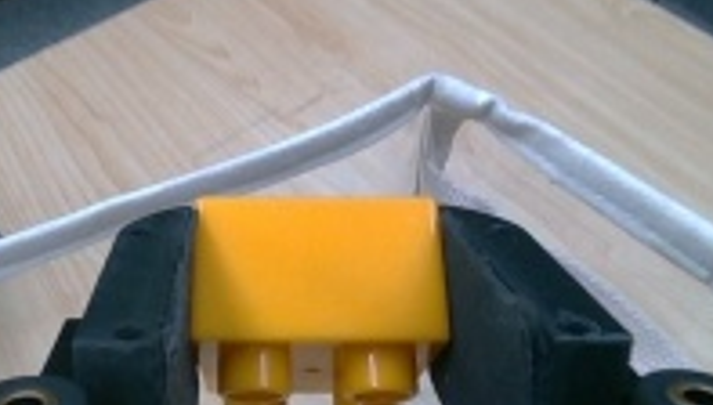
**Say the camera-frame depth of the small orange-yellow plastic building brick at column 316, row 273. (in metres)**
0.097 metres

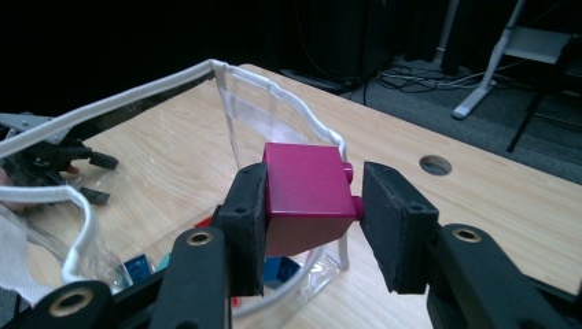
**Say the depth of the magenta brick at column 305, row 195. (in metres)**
0.095 metres

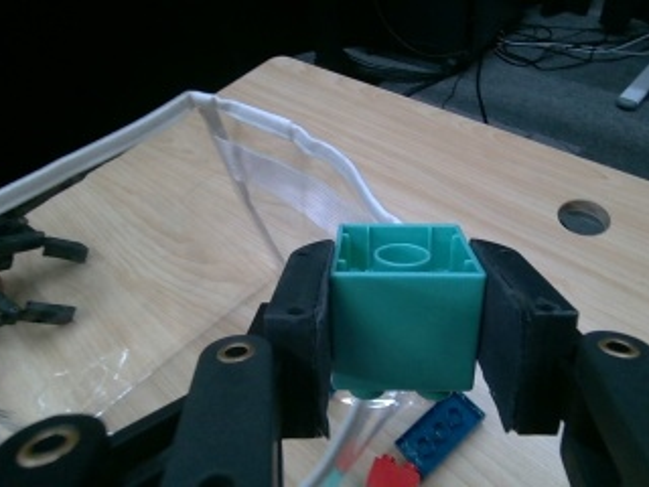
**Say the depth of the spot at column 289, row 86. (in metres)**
0.675 metres

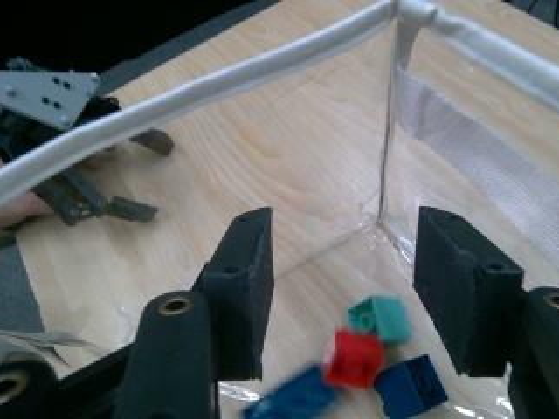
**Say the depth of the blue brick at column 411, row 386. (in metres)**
0.231 metres

